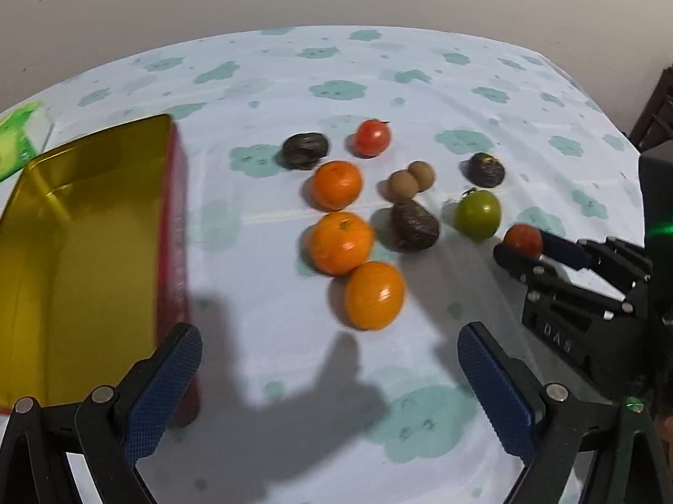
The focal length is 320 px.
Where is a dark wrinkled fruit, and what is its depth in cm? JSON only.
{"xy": [301, 151], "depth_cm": 25.0}
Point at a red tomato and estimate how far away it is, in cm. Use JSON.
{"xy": [372, 139], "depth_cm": 26.9}
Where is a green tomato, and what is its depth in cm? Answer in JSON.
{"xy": [476, 217], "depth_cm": 21.7}
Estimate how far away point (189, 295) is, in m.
0.197
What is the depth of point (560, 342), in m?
0.118
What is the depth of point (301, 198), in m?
0.252
